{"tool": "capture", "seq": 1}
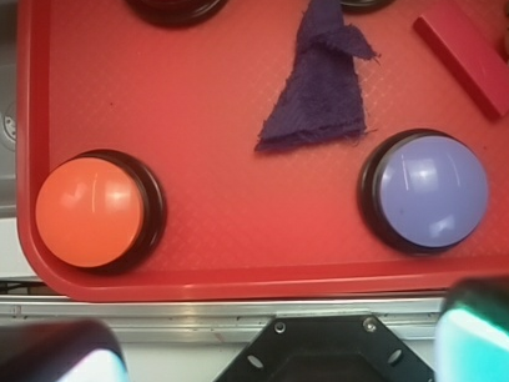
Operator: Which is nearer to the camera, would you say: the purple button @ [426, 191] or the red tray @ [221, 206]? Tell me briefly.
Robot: The nearer one is the purple button.
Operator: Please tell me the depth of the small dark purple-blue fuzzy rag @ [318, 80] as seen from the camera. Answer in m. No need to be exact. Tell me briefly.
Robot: It's 0.28 m away.
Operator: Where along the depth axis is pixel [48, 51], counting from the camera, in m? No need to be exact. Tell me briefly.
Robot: About 0.31 m.
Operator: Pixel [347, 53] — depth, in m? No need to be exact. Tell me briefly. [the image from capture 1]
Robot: 0.27 m, roughly.
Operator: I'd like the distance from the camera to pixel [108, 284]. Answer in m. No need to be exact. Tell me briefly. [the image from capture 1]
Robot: 0.29 m.
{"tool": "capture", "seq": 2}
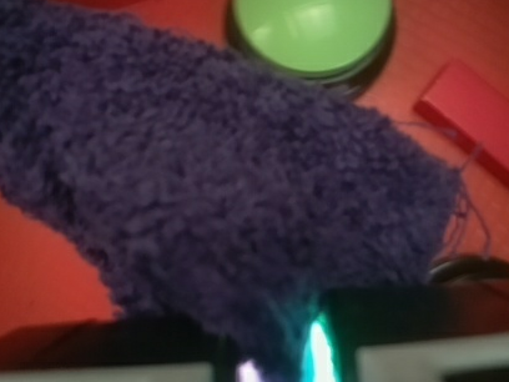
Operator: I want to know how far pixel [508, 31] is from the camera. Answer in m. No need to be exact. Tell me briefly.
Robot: 0.21 m.
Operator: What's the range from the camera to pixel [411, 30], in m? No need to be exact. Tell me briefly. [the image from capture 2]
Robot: 0.22 m, roughly.
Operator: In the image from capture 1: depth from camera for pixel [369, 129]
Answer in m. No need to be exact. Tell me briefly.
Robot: The camera is 0.29 m from pixel [369, 129].
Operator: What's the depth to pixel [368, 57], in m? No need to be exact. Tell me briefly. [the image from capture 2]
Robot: It's roughly 0.19 m from the lens.
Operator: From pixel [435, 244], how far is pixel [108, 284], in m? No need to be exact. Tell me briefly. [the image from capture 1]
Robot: Looks like 0.22 m.
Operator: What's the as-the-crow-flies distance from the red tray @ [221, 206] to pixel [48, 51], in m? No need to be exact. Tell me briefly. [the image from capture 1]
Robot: About 0.18 m apart.
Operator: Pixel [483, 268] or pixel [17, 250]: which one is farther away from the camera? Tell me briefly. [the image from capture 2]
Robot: That's pixel [17, 250].
